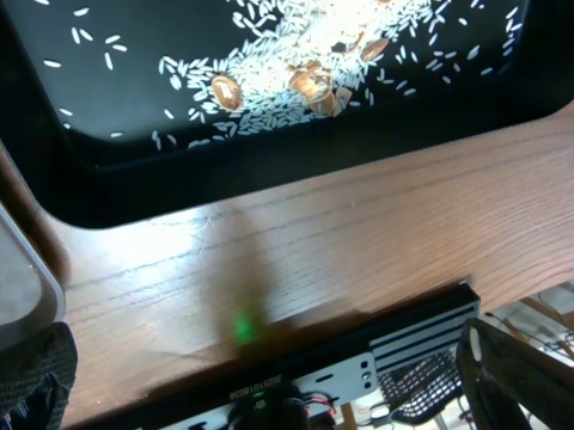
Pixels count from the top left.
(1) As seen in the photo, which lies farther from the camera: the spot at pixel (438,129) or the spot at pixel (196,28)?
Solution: The spot at pixel (438,129)
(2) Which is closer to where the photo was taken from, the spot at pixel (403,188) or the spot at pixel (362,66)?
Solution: The spot at pixel (362,66)
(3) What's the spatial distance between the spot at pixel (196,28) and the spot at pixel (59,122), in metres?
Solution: 0.079 m
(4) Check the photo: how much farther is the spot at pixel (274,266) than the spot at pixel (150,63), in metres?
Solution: 0.102 m
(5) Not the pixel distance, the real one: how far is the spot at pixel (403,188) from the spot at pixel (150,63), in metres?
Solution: 0.178 m
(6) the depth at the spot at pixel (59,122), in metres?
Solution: 0.176 m
